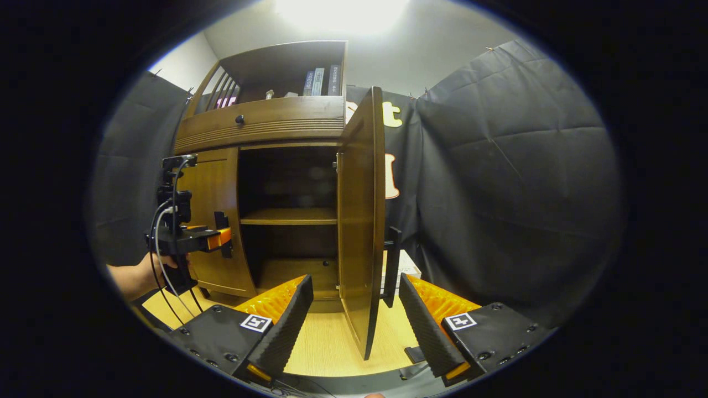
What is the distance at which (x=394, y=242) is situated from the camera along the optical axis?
0.713ft

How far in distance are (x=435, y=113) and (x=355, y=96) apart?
23.36 inches

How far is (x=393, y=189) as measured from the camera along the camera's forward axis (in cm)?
108.1

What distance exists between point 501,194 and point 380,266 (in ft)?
2.289

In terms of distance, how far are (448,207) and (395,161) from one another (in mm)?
475

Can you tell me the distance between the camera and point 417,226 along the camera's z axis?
44.16 inches

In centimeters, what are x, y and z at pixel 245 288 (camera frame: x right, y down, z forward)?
(-33.9, 29.9, 40.9)

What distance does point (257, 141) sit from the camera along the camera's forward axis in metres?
0.380

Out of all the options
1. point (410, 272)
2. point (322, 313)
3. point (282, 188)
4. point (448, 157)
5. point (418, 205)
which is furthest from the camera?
point (418, 205)

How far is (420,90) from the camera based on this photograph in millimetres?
1189

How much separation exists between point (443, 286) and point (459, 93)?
1244 millimetres

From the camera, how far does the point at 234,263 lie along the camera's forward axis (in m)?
0.394

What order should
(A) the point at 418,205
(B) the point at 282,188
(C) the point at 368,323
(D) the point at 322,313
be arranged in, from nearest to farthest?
(C) the point at 368,323, (D) the point at 322,313, (B) the point at 282,188, (A) the point at 418,205

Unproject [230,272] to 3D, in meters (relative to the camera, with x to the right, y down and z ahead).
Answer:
(-0.369, 0.232, 0.393)

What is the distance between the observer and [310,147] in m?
0.425

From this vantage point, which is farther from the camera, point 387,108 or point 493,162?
point 387,108

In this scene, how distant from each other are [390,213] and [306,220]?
0.778 meters

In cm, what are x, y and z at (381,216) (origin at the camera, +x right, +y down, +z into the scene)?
(2.4, 1.5, 16.6)

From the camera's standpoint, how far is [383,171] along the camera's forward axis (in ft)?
0.528

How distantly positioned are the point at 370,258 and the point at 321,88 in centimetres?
67.0

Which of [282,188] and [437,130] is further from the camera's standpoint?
[437,130]

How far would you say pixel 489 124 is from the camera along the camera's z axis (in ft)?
1.816

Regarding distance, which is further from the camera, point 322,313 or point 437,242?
point 437,242
